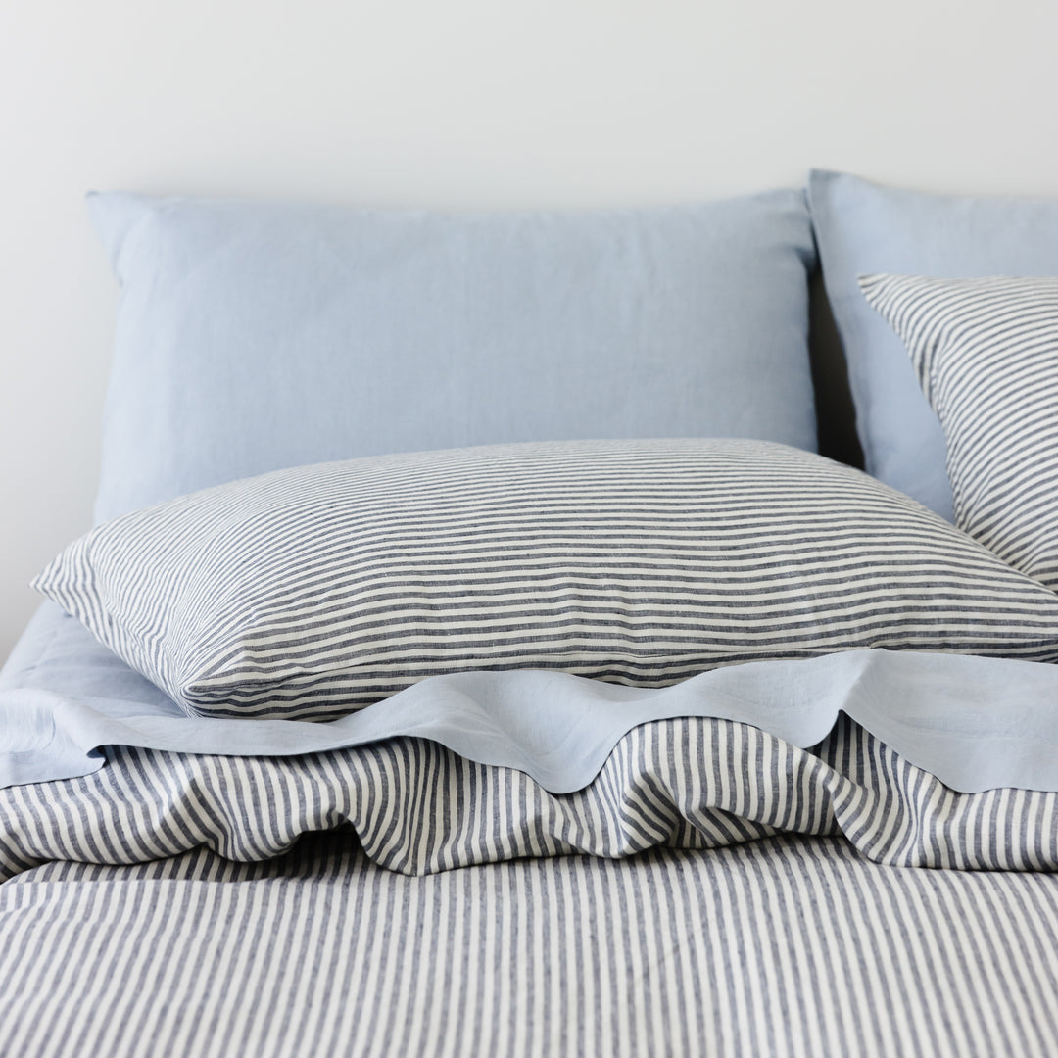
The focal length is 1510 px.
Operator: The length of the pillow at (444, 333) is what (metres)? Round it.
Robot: The actual length of the pillow at (444, 333) is close to 0.7 m.
